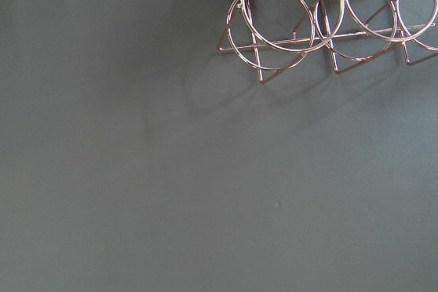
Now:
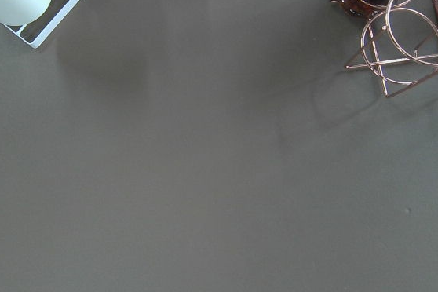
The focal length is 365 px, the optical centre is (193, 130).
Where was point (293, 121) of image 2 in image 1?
[162, 108]
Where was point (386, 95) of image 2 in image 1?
[261, 80]
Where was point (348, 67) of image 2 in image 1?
[221, 48]
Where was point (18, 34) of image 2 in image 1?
out of view
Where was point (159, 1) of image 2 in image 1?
out of view
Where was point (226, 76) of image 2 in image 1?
[85, 56]
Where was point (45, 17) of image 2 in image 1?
out of view
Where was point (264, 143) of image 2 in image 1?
[127, 133]
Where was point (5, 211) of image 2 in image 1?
out of view
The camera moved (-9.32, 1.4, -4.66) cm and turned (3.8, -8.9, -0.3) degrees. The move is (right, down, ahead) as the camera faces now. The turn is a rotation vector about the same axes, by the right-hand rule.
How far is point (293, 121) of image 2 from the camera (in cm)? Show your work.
In image 1: (162, 108)
Lens distortion: small
Corrected for the turn = (162, 108) rotated by (-3.8, 8.9, 0.3) degrees = (219, 132)
Parallax in x = 219 - 293 = -74 px
Pixels from centre = 219 - 193 = 26 px
Depth = (focal length * move right - pixels from centre * move ahead) / parallax = (365 * (-9.32) - 26 * (-4.66)) / (-74) = (-3401.8 - (-121.16)) / (-74) = -3280.64 / (-74) = 44.3 cm
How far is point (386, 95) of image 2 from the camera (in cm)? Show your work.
In image 1: (261, 80)
Lens distortion: small
Corrected for the turn = (261, 80) rotated by (-3.8, 8.9, 0.3) degrees = (321, 103)
Parallax in x = 321 - 386 = -65 px
Pixels from centre = 321 - 193 = 128 px
Depth = (focal length * move right - pixels from centre * move ahead) / parallax = (365 * (-9.32) - 128 * (-4.66)) / (-65) = (-3401.8 - (-596.48)) / (-65) = -2805.32 / (-65) = 43.2 cm
